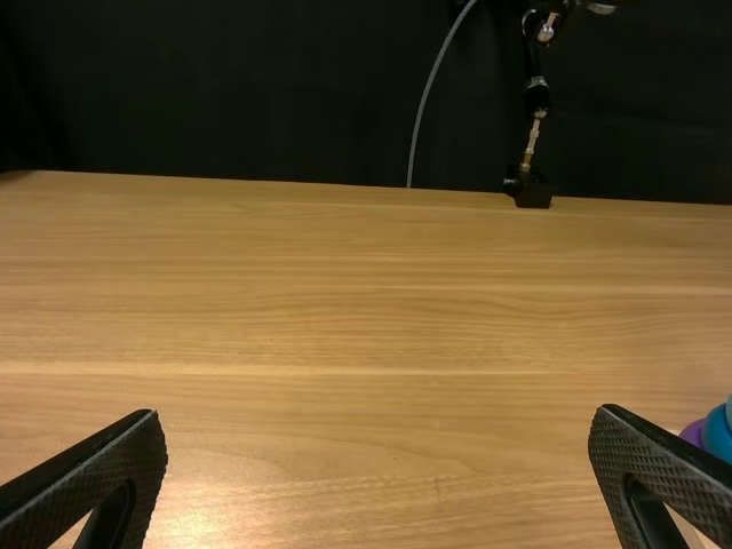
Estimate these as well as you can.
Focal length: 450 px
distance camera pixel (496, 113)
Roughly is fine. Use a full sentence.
The range from the camera to pixel (496, 113) is 26 inches.
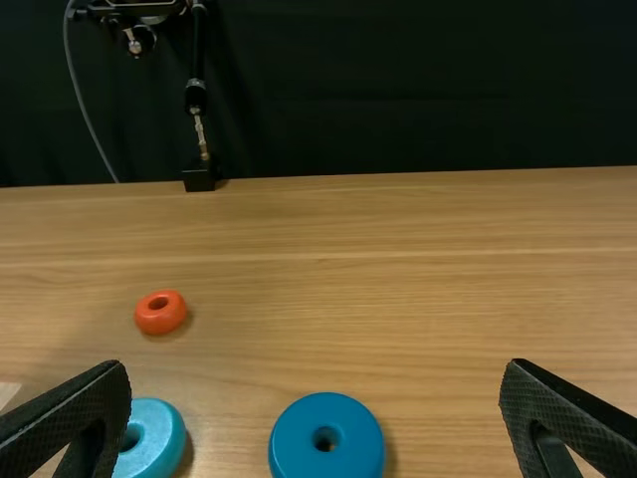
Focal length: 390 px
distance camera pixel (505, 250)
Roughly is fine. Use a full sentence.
The range from the camera to pixel (505, 250) is 16 inches.
